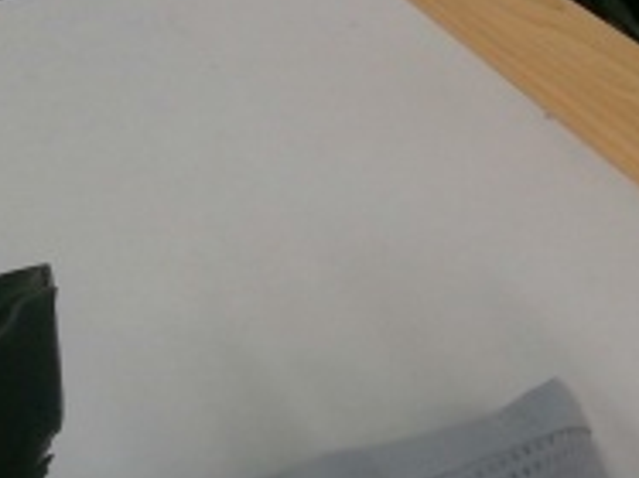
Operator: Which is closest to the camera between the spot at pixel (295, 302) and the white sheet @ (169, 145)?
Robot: The spot at pixel (295, 302).
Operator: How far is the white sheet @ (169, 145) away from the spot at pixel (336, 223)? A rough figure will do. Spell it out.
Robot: Three inches.
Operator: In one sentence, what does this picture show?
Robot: A plain whitish surface fills most of the view, with part of a grey-blue piece of fabric at the bottom, a dark object at the left edge and a strip of light wood in the top right corner.
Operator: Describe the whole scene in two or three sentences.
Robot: The view is mostly an empty, off-white surface, slightly blurry and softly lit. A grey-blue piece of fabric with a stitched edge pokes in from the bottom right, and a very dark object with a ragged edge is cut off at the lower left. A wood-coloured strip crosses the top right corner, with something dark beyond it.
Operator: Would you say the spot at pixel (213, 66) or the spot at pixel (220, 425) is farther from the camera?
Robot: The spot at pixel (213, 66).
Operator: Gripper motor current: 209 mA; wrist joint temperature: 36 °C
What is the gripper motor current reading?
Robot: 209 mA
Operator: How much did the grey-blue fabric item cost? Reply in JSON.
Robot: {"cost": null, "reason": "A photo can't show what the fabric item cost."}
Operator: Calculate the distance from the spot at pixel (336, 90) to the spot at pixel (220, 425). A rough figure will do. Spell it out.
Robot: Six inches.
